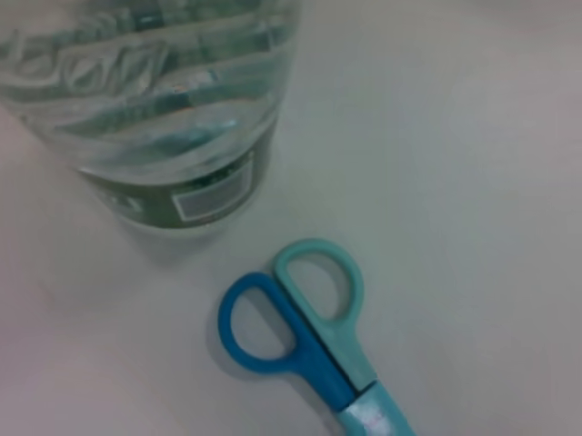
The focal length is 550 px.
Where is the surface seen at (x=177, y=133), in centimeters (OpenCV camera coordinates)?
(-1.9, -1.5, 9.8)

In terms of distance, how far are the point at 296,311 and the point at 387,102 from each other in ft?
0.28

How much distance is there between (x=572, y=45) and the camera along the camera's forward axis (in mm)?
224

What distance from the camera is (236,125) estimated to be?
106 millimetres

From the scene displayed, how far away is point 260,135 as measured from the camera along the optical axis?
0.401ft

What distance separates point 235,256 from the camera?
0.20 m

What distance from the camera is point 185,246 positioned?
0.645ft

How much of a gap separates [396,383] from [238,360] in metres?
0.06

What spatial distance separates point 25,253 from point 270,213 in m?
0.09

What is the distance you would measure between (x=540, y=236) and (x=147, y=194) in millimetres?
150

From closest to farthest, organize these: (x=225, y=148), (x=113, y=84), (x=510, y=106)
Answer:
(x=113, y=84), (x=225, y=148), (x=510, y=106)

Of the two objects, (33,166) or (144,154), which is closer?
(144,154)

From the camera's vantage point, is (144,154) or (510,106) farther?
(510,106)

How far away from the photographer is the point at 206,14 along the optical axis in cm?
8.2

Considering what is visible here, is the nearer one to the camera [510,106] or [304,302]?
[304,302]

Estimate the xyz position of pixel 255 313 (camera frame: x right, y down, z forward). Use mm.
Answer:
(-10, 33, 193)

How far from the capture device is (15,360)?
0.603 ft

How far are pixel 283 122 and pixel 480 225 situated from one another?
83 millimetres

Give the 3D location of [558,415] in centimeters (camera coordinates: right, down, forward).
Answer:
(9.6, 6.8, 19.5)

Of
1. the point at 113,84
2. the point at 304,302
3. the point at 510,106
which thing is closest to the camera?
the point at 113,84

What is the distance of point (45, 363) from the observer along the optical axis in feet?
0.60

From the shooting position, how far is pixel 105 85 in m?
0.08

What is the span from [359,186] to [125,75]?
13.3cm
